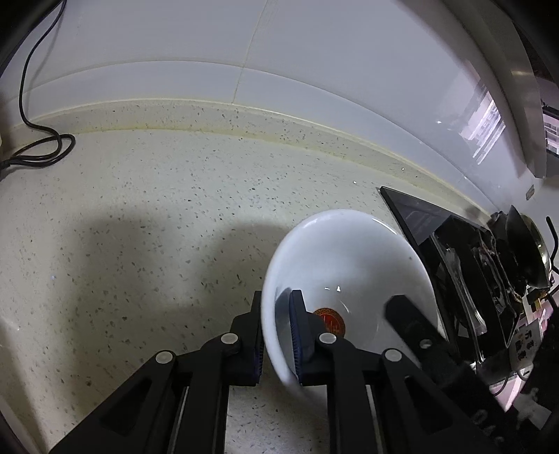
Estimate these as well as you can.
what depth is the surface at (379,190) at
11.6 inches, roughly.

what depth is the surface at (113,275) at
4.3 inches, roughly.

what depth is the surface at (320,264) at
5.2 inches, roughly.

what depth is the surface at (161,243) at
5.4 inches, roughly.

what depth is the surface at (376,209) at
10.1 inches, roughly.

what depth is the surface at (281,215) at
7.5 inches, roughly.

